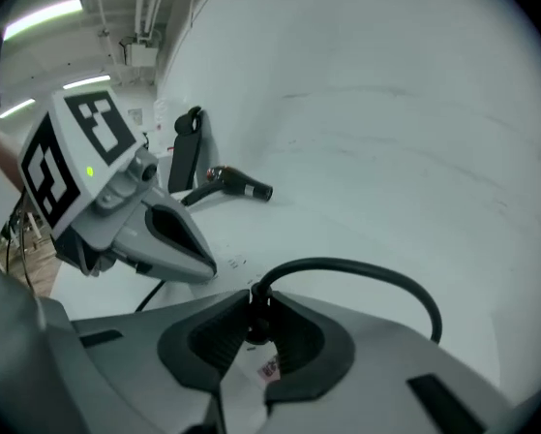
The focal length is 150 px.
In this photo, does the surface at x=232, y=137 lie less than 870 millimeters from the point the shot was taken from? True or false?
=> True.
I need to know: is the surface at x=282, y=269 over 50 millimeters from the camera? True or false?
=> True.
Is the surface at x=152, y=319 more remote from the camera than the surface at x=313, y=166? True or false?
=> False.
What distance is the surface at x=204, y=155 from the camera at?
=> 904 millimeters.
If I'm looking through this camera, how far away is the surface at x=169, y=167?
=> 1082 millimeters.
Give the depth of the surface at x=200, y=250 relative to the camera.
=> 145 millimeters.
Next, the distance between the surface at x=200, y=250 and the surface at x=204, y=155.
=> 959 millimeters.
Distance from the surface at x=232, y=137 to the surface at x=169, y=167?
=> 848 millimeters.
